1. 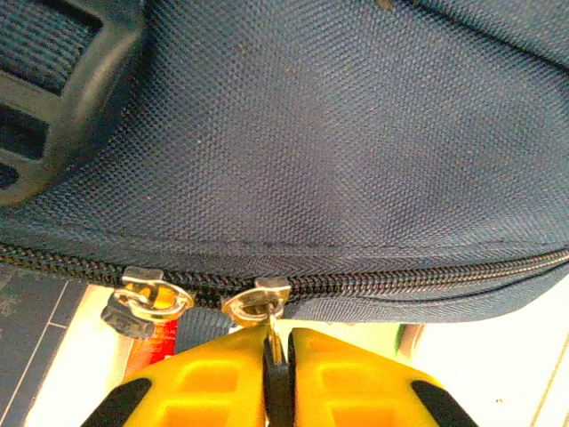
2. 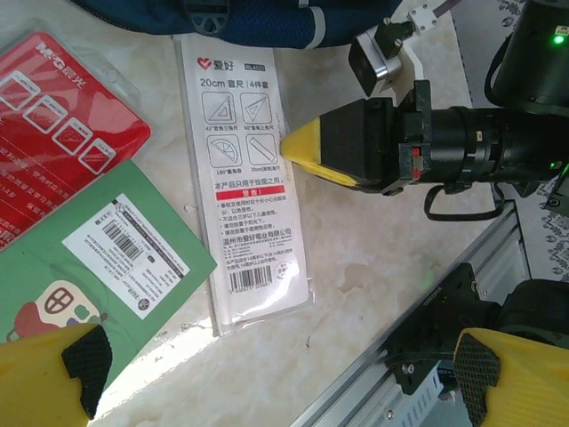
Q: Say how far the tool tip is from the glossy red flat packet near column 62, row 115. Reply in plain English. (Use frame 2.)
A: Straight-line range from the fingertips to the glossy red flat packet near column 62, row 115: 181 mm.
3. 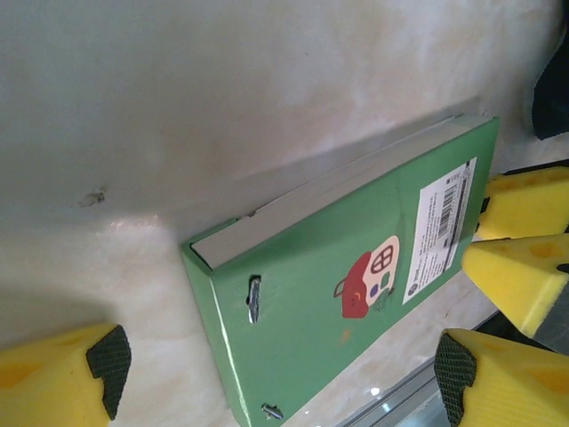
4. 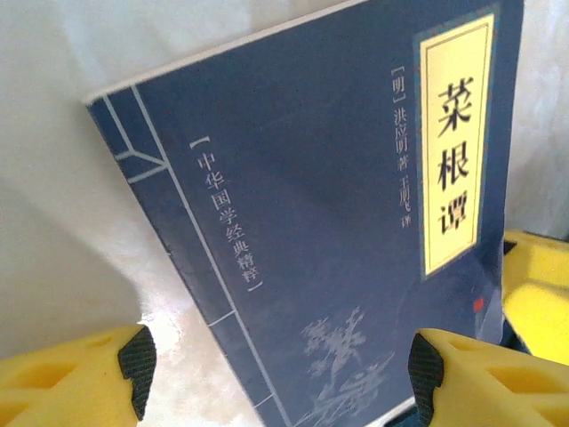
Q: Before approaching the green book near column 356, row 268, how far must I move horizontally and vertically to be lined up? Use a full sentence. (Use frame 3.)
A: To face the green book near column 356, row 268 head-on, the hand should translate 26 mm right and 1 mm up.
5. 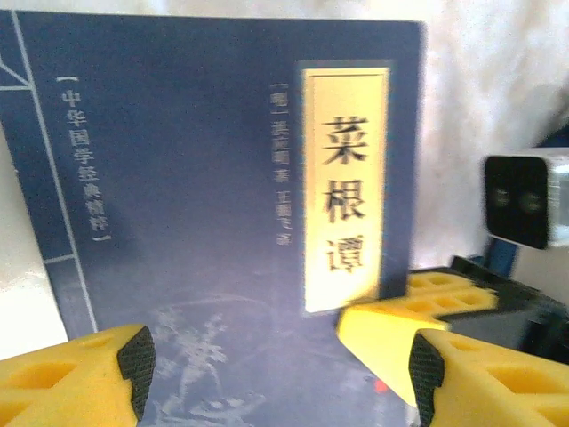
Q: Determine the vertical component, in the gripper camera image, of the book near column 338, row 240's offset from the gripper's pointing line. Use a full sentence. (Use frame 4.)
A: The vertical component of the book near column 338, row 240's offset from the gripper axis, in the wrist image, is 15 mm up.
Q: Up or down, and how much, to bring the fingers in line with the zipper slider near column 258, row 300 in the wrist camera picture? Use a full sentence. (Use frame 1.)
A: The up/down move of the end effector in its own frame that lines it up with the zipper slider near column 258, row 300 is 19 mm up.
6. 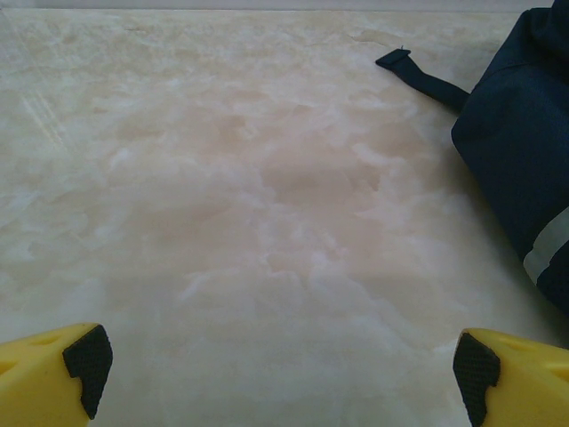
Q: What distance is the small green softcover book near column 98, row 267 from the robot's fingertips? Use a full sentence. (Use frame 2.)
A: Measured at the fingertips, my distance to the small green softcover book near column 98, row 267 is 139 mm.
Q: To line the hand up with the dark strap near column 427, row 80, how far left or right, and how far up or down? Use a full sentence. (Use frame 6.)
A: For the TCP to aim directly at the dark strap near column 427, row 80, the required in-plane correction is 113 mm right and 48 mm up.
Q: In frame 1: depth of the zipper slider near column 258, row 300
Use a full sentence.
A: In camera coordinates, the zipper slider near column 258, row 300 has a depth of 80 mm.
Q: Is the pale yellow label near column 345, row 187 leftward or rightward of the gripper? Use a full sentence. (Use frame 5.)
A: The pale yellow label near column 345, row 187 is positioned to the gripper's right.
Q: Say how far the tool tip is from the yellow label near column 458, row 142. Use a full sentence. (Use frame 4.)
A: Distance from the claw tips to the yellow label near column 458, row 142 is estimated at 94 mm.
